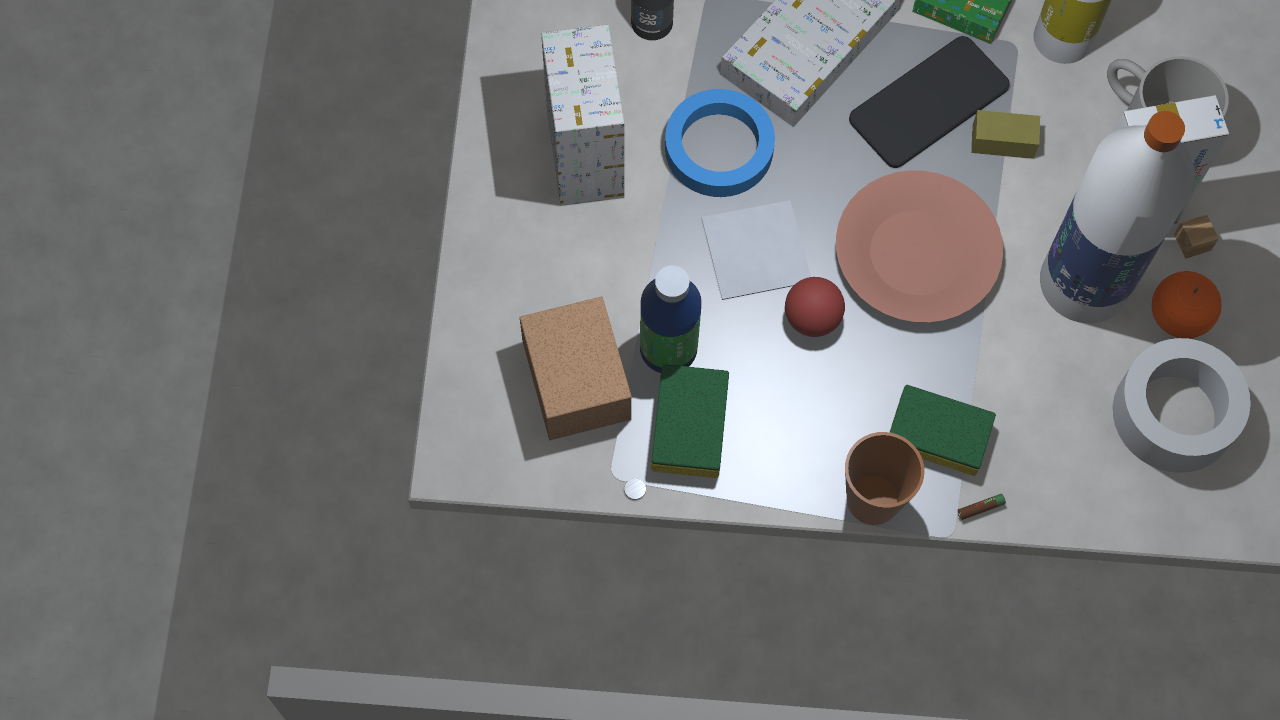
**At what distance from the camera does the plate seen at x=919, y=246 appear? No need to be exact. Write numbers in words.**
One hundred ninety-three centimetres.

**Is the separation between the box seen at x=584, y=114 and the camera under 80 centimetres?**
No.

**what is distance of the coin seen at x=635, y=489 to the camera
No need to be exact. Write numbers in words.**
One hundred eighty-four centimetres.

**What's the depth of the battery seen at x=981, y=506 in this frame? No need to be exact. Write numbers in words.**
One hundred eighty-three centimetres.

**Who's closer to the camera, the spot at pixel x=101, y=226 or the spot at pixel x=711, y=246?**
The spot at pixel x=711, y=246.

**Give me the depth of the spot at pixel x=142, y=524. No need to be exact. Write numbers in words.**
Two hundred sixty-nine centimetres.

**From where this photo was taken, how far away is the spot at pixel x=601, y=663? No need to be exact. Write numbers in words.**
Two hundred sixty-three centimetres.

